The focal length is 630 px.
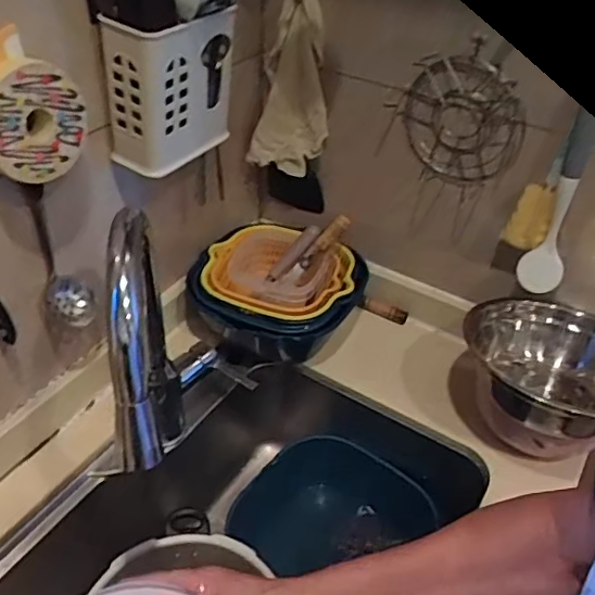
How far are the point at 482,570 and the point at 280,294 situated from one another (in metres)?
0.46

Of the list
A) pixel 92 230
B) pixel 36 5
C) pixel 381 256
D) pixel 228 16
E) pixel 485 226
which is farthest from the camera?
pixel 381 256

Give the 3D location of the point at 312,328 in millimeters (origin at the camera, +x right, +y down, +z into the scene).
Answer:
(19, 40, 826)

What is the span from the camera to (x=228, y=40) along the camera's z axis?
2.223 ft

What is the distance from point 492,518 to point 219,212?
1.773 feet

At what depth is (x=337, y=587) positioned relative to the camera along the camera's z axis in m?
0.50

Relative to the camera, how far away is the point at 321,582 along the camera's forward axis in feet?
1.64

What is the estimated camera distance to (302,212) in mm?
1000

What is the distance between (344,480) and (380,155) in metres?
0.48

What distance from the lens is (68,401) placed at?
79.4 centimetres

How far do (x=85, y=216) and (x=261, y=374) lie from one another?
360 millimetres

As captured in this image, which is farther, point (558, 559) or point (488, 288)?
point (488, 288)

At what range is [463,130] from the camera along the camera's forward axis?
76.9cm

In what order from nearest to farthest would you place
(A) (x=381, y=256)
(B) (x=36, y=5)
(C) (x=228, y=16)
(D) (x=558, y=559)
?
(D) (x=558, y=559) < (B) (x=36, y=5) < (C) (x=228, y=16) < (A) (x=381, y=256)

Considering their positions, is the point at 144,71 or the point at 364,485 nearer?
the point at 144,71

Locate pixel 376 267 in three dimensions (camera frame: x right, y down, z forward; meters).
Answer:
(0.119, -0.045, 0.960)

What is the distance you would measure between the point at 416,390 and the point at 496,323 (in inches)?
5.63

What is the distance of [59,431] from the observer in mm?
790

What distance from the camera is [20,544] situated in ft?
2.30

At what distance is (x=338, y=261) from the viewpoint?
0.93 meters

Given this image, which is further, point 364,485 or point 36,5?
point 364,485

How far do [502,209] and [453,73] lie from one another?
0.596 feet

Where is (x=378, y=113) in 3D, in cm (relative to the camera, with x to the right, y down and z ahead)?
(10.4, -23.6, 81.3)
